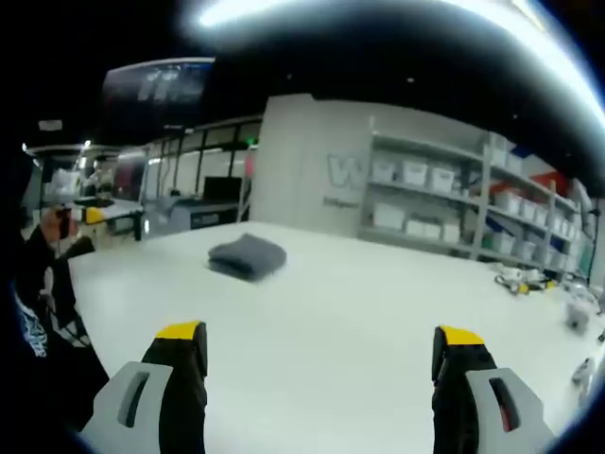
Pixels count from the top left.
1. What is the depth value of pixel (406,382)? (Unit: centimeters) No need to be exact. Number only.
20
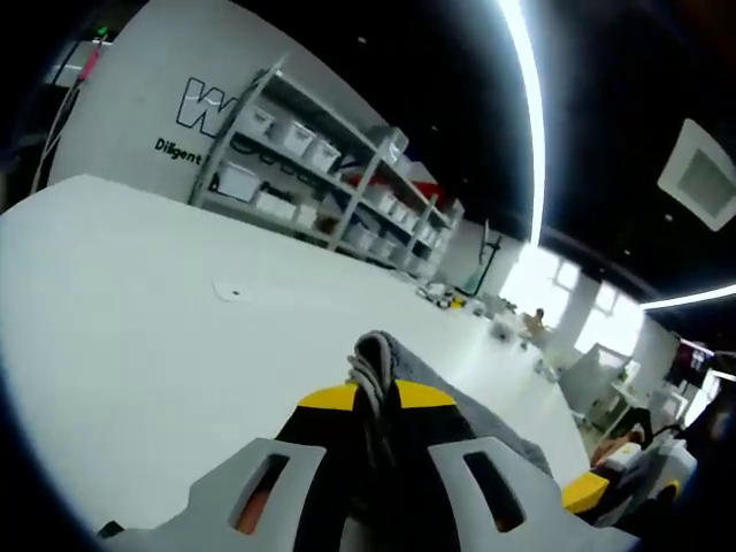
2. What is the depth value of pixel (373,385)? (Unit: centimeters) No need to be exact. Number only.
11
